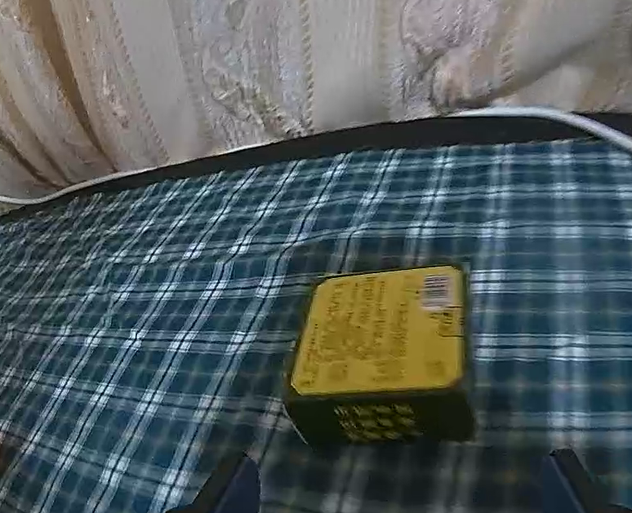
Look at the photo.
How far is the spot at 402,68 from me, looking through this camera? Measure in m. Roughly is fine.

0.34

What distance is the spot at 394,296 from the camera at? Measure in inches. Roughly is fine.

8

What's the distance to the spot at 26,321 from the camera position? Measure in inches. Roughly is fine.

14

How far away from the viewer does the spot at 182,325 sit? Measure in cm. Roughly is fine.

28

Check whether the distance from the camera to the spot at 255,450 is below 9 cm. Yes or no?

No.

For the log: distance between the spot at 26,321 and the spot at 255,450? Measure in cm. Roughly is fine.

26

